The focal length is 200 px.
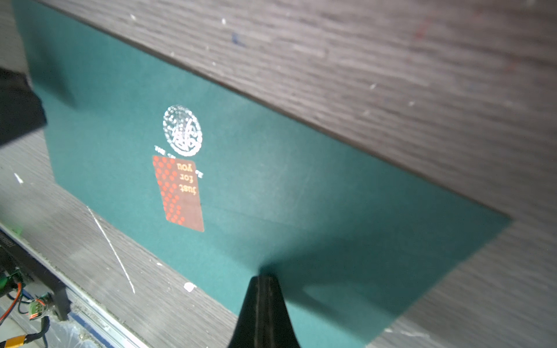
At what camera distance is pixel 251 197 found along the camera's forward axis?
8.1 cm

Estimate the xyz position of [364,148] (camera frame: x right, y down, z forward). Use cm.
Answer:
(2.9, -0.8, 6.0)

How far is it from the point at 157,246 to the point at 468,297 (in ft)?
0.483

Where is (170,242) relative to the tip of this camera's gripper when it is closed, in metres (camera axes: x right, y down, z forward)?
(-0.060, -0.013, 0.020)

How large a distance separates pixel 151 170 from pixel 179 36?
0.059m

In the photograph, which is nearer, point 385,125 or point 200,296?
point 385,125

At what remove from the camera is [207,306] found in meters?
0.128

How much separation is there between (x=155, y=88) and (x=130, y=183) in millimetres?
57

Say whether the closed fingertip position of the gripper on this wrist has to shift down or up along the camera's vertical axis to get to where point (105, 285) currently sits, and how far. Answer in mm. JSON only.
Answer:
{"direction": "down", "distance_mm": 47}

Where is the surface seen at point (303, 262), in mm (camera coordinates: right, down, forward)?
(14, 35, 82)

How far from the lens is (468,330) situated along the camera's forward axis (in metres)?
0.067

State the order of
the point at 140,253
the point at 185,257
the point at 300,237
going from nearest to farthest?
1. the point at 300,237
2. the point at 185,257
3. the point at 140,253

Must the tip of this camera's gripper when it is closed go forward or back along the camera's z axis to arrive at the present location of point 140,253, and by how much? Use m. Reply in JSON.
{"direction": "forward", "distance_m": 0.043}

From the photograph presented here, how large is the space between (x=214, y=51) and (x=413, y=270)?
0.322 ft

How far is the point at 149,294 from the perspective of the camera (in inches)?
6.10

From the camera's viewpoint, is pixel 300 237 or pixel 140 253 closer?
pixel 300 237

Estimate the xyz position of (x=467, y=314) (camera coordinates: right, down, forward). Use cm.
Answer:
(6.6, 4.4, 6.5)

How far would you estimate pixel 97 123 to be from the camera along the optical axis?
3.99 inches

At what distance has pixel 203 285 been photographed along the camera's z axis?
11.8 cm

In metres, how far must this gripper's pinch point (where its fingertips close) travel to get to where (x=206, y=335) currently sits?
0.089

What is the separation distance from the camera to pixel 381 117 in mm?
56

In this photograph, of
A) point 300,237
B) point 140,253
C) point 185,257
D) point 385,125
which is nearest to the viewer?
point 385,125

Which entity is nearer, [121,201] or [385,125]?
[385,125]

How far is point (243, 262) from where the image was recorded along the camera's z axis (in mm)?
96

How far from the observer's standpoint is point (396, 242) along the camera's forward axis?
65mm

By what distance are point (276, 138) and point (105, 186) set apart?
4.62 inches

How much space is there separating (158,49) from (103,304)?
255 mm
